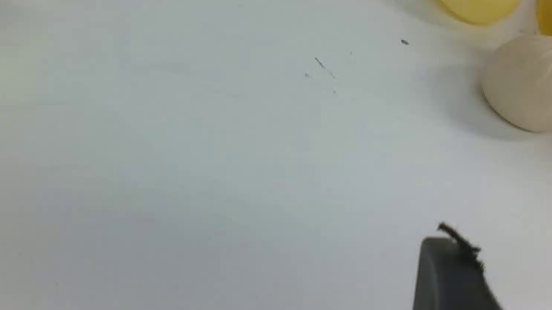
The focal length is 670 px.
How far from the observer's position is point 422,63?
344 millimetres

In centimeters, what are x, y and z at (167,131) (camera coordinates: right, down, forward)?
(-4.1, -0.9, 25.5)

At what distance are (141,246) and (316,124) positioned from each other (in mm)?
100

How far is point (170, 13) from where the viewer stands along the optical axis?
299mm

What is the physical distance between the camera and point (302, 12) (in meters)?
0.34

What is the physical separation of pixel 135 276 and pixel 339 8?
0.19 metres

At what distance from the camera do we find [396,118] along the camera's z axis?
1.011ft

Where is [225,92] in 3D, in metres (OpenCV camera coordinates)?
(-0.021, -0.027, 0.280)

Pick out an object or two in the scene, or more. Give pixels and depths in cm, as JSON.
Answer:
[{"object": "cream bun", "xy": [536, 83], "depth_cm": 31.7}]

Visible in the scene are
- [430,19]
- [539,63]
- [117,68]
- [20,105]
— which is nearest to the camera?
[20,105]

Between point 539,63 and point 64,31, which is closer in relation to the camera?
point 64,31

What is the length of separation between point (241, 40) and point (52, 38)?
8.4 cm

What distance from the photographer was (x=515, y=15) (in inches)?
16.22

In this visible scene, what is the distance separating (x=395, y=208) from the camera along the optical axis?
10.72 inches

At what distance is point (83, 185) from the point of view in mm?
228

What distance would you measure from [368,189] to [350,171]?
11 millimetres

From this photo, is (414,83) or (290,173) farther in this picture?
(414,83)

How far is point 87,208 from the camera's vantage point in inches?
8.77
